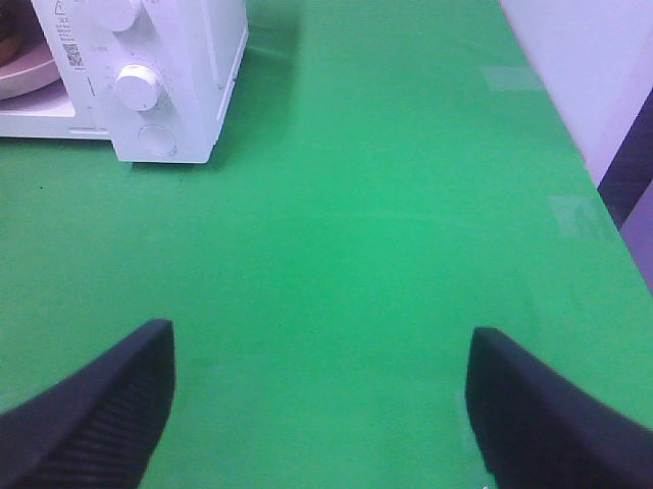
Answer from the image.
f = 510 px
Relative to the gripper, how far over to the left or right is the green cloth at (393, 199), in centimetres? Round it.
right 7 cm
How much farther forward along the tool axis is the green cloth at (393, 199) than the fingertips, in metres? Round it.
about 0.38 m
